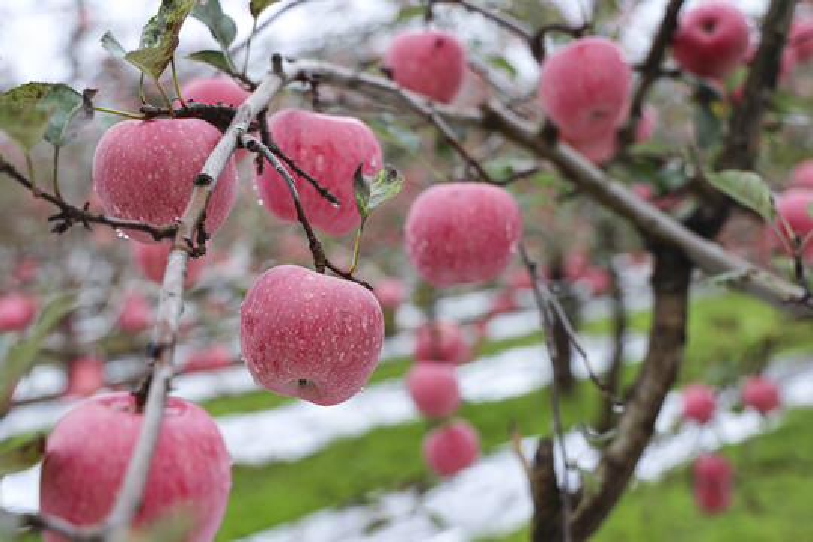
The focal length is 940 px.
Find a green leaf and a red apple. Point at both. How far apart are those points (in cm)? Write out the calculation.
Green leaf: at (746, 190), depth: about 77.4 cm
Red apple: at (310, 334), depth: about 52.2 cm
Difference in the image plane: about 34.9 cm
Depth difference = 77.4 - 52.2 = 25.2 cm
Straight-line distance = sqrt(difference in the image plane^2 + depth difference^2) = sqrt(34.9^2 + 25.2^2) = 43.0 cm
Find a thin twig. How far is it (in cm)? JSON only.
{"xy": [300, 210], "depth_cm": 49.1}
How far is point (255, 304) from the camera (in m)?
0.531
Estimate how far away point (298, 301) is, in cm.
52.1
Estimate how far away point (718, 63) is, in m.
1.037
